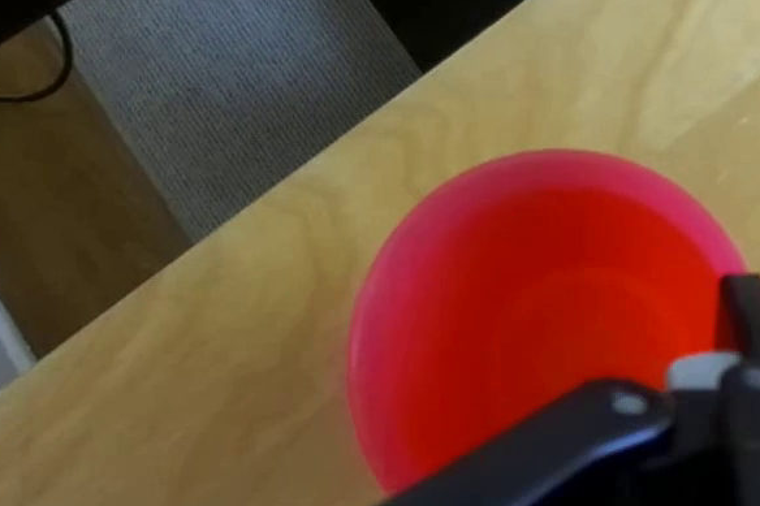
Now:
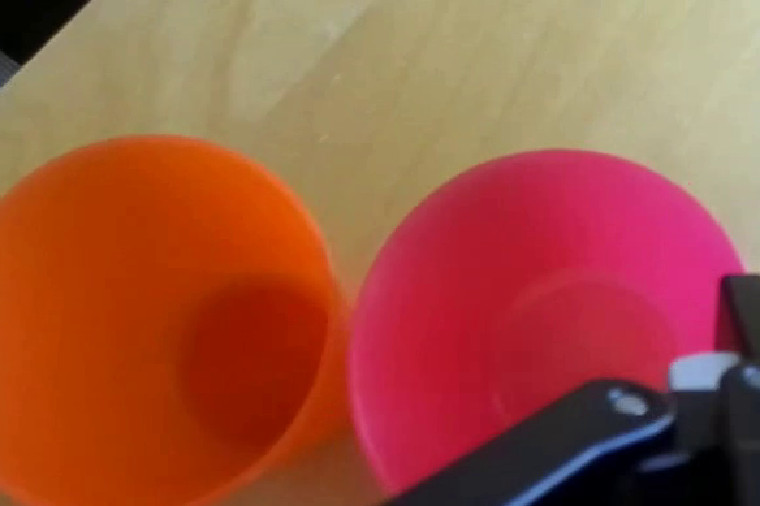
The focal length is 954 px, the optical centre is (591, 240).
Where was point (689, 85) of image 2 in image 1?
out of view
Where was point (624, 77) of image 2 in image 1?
out of view
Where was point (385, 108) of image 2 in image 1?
out of view
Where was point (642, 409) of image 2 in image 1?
on the gripper
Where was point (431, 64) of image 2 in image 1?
out of view
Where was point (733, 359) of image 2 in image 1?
on the gripper
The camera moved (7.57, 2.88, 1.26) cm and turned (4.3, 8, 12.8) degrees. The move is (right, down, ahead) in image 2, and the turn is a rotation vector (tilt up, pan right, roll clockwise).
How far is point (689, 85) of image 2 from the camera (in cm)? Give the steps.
In image 1: out of view, so can't triangulate
Estimated depth ≈ 28.9 cm
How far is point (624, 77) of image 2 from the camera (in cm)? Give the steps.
In image 1: out of view, so can't triangulate
Estimated depth ≈ 28.9 cm
